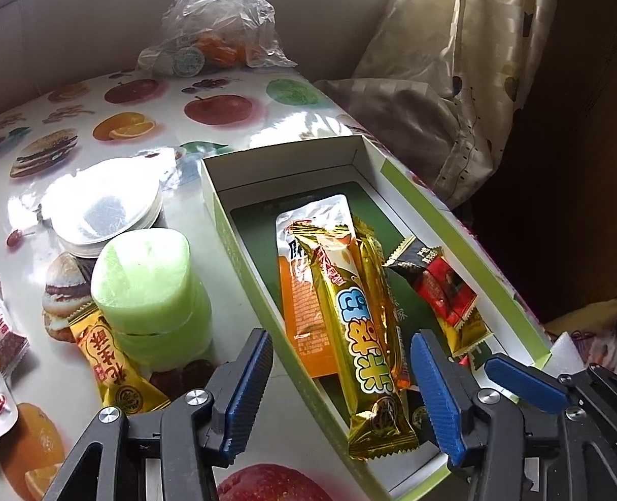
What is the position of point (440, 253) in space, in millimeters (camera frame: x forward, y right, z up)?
(224, 100, -2)

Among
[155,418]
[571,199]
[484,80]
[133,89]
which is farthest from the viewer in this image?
[571,199]

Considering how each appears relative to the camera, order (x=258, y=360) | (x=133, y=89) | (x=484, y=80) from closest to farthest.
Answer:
1. (x=258, y=360)
2. (x=133, y=89)
3. (x=484, y=80)

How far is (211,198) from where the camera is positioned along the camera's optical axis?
0.666 ft

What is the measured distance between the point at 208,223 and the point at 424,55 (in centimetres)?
62.7

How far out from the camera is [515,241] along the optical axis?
0.796 meters

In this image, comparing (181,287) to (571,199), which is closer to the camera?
(181,287)

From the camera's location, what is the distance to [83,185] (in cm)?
14.7

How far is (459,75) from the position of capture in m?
0.463

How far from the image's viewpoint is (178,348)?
0.135 metres

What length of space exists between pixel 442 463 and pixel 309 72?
0.704 metres

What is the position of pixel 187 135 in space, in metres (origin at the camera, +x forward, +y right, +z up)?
(0.289, -0.126, 0.117)

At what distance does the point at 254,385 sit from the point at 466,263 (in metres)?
0.178

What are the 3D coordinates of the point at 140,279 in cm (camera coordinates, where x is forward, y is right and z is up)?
(11.6, -7.0, -1.1)

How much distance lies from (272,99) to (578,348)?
0.917 metres

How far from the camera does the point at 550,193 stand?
2.191ft

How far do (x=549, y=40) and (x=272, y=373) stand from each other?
0.804m

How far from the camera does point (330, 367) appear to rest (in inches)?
6.31

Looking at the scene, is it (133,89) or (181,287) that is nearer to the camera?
(181,287)

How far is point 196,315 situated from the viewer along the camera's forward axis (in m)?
0.133

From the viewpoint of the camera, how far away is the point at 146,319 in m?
0.112

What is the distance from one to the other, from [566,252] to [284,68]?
2.740ft
